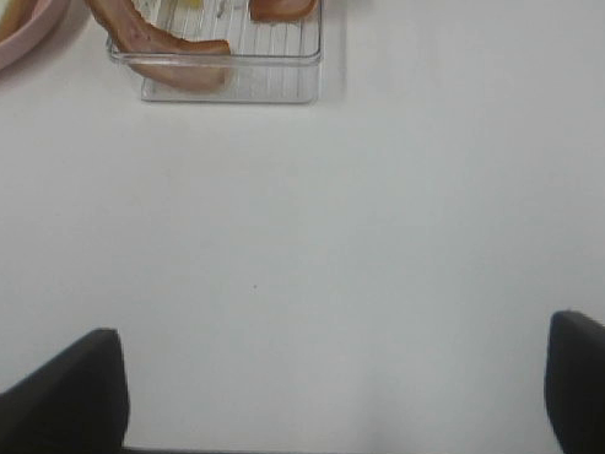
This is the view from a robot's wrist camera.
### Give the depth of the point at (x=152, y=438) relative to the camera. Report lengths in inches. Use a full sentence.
The range from the camera to the point at (x=152, y=438) is 12.5 in.

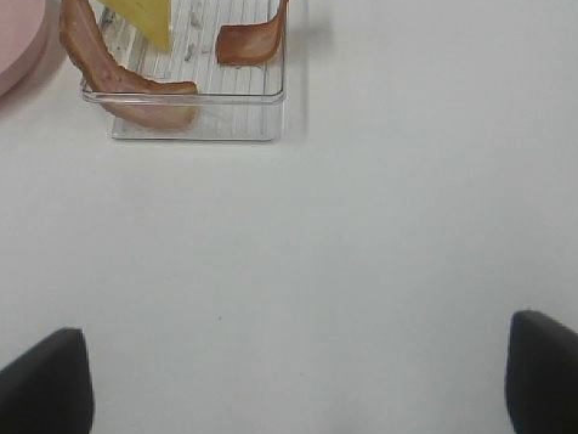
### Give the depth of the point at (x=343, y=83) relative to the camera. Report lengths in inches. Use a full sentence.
The range from the camera to the point at (x=343, y=83) is 18.1 in.

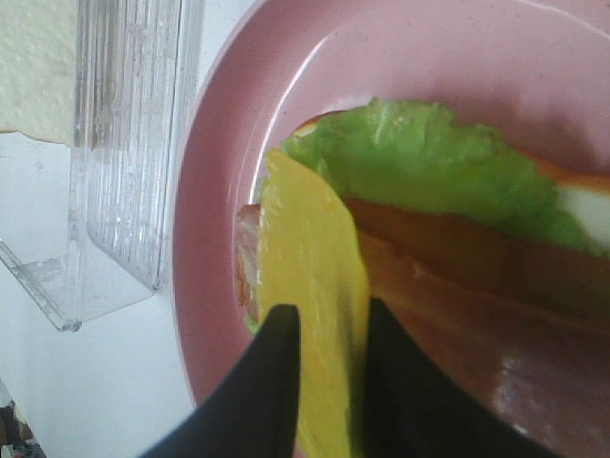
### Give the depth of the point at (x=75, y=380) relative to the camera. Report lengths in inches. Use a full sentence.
The range from the camera to the point at (x=75, y=380) is 16.1 in.

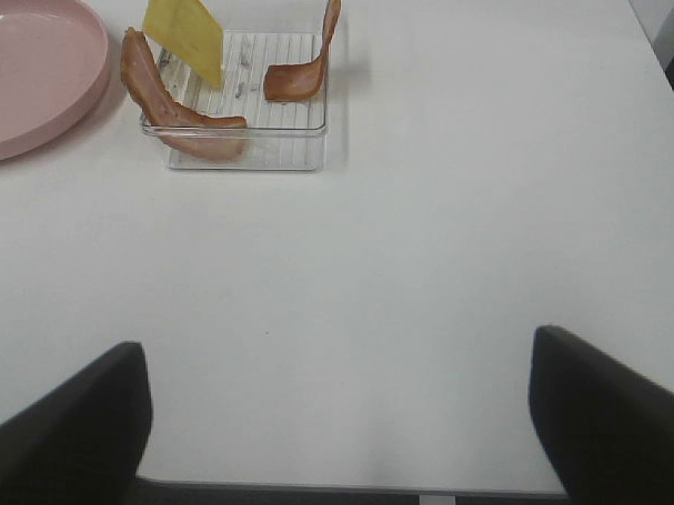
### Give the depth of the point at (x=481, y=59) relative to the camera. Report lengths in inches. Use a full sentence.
The range from the camera to the point at (x=481, y=59) is 19.6 in.

